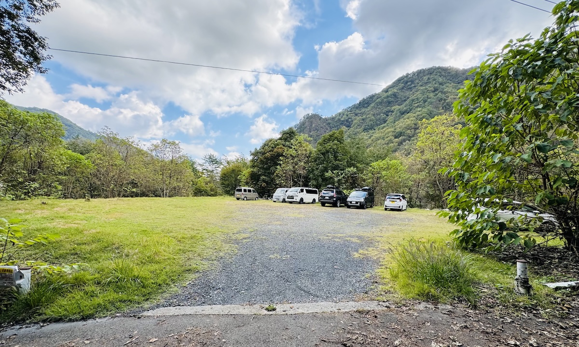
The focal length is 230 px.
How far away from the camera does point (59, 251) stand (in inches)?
149

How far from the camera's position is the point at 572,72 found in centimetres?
232

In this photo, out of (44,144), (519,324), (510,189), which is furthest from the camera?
(44,144)

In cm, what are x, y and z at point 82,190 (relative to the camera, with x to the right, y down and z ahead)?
(-2026, 167, 2208)

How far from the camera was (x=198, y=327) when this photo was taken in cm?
206

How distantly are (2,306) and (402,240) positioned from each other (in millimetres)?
6774

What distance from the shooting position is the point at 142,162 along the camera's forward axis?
77.5 feet

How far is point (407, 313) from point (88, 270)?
4032 mm

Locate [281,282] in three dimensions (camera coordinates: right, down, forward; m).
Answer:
(-0.11, 1.55, 3.21)

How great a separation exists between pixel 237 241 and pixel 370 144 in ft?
89.4

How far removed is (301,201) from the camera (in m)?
18.7

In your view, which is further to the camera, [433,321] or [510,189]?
[510,189]

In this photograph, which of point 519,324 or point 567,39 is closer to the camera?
point 519,324

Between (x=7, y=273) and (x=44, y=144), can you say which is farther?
(x=44, y=144)

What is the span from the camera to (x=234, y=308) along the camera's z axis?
2.46m

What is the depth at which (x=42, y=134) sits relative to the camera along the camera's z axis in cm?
1253

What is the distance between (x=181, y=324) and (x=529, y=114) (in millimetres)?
4701

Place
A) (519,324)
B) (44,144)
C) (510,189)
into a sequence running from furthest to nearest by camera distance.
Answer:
(44,144) → (510,189) → (519,324)

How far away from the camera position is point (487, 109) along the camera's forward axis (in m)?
3.13

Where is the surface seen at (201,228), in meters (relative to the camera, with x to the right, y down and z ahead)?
(-2.62, 1.64, 6.75)

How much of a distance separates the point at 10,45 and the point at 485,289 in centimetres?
1022

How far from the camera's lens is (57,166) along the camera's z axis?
14.5m

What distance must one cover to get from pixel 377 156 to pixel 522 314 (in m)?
23.3
